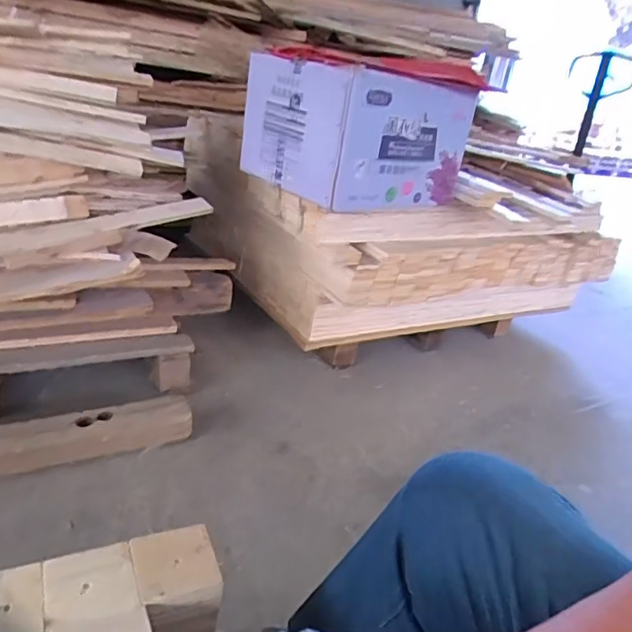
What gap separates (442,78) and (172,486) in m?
1.123

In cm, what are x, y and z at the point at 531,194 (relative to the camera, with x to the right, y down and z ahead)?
(68.5, -38.4, 171.7)

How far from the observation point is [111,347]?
1.360m

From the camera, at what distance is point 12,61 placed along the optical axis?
3.983ft

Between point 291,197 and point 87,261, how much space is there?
0.506 m

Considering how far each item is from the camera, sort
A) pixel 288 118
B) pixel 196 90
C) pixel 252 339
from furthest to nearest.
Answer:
pixel 196 90, pixel 252 339, pixel 288 118

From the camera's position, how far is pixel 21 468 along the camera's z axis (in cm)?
111.4

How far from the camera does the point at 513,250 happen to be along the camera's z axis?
1670 mm

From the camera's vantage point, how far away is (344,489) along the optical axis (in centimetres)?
126.4

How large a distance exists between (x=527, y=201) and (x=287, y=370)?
91.4cm

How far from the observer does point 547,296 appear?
2013 mm

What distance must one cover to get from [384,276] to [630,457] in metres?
0.896

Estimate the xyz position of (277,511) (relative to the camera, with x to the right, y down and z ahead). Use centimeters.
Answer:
(-8.4, 42.1, 116.4)

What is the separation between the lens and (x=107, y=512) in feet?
3.467

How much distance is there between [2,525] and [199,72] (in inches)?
83.14

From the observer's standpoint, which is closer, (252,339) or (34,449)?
(34,449)

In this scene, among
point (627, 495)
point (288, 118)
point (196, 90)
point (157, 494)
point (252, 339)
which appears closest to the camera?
point (157, 494)

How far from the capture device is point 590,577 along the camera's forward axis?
44.0 centimetres

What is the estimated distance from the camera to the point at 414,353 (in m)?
1.834

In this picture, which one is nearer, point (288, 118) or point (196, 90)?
point (288, 118)

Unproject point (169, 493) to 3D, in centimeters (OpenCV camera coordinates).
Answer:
(-30.9, 37.4, 114.1)

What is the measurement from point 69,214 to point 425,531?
1.035m
